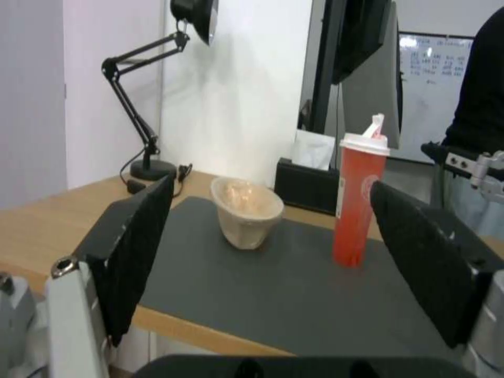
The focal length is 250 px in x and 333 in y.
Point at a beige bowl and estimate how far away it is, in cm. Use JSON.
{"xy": [252, 219], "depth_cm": 42.9}
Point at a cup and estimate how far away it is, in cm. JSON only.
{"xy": [365, 155], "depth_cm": 44.1}
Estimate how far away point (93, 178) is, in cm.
105.4
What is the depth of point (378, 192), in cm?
12.1
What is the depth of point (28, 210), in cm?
49.7
